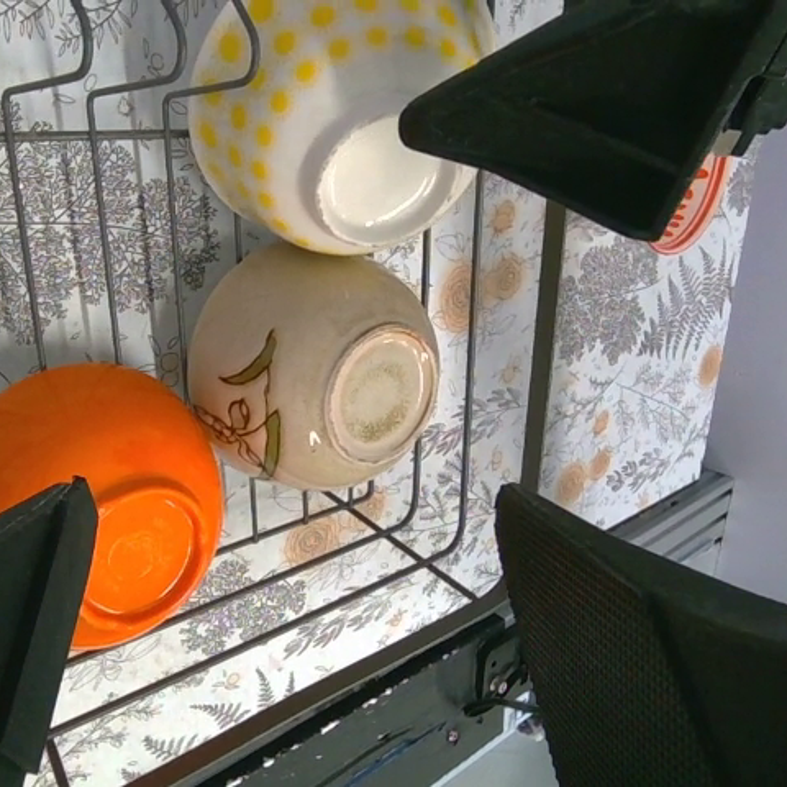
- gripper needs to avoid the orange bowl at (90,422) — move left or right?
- Right.
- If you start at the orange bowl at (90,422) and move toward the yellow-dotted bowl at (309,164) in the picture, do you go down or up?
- Up.
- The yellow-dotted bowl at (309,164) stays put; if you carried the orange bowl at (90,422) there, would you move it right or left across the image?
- Right.
